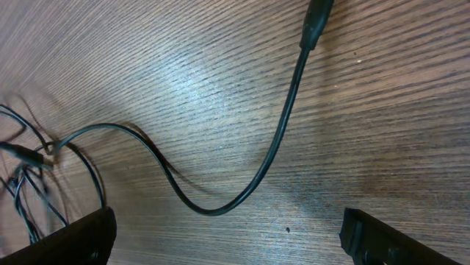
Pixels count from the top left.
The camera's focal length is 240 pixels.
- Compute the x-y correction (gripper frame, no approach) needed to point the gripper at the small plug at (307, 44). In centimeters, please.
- right by 3.1 cm, then up by 6.3 cm
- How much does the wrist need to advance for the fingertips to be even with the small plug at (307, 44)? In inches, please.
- 1.3 in
